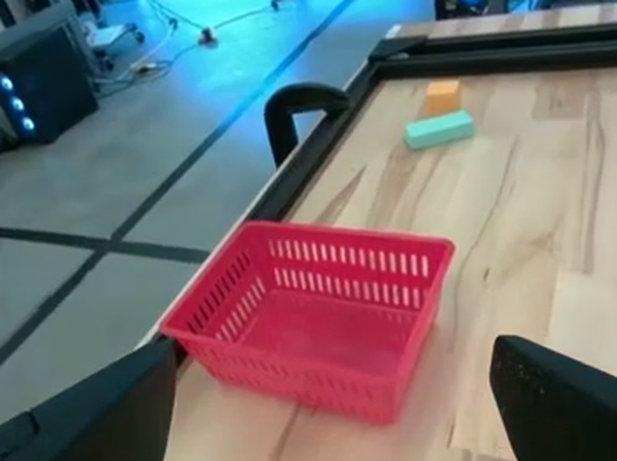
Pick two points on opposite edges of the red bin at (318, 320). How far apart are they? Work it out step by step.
Actual size ≈ 11.6 cm
Edges: (276, 395), (325, 227)
Size in pixels = sqrt((325 - 276)^2 + (395 - 227)^2) = 175 px
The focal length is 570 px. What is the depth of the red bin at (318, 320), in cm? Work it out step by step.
Depth = focal length * actual size / size in pixels = 570 * 11.6 / 175 = 37.8 cm
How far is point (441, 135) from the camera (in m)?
0.54
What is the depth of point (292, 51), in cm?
332.8
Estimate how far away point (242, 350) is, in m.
0.32
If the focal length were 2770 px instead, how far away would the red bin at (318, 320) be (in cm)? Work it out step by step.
Depth = focal length * actual size / size in pixels = 2770 * 11.6 / 175 = 183.6 cm
